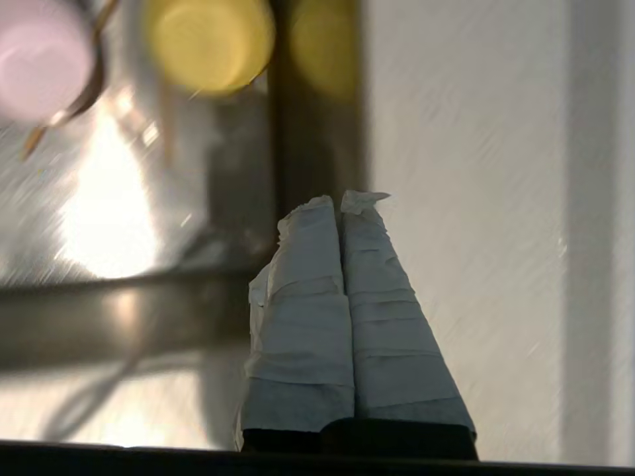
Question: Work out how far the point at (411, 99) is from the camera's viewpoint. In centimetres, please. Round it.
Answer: 29

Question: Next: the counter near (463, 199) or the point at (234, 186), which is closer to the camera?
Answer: counter near (463, 199)

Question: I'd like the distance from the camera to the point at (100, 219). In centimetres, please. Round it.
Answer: 42

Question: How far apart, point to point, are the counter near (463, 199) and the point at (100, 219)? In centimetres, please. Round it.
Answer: 34

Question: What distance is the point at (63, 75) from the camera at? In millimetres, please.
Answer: 386

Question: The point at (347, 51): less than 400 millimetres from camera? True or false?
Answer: True.

